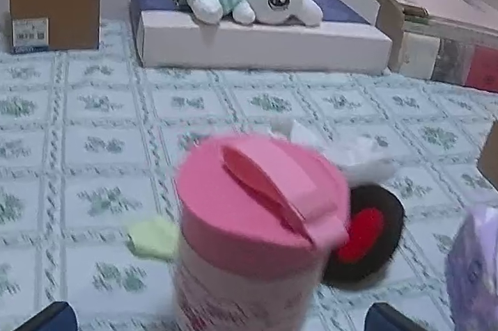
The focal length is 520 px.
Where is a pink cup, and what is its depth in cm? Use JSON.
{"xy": [251, 262], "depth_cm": 24.5}
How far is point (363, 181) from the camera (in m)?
0.42
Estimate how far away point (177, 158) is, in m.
0.51
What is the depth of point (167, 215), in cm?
43.6
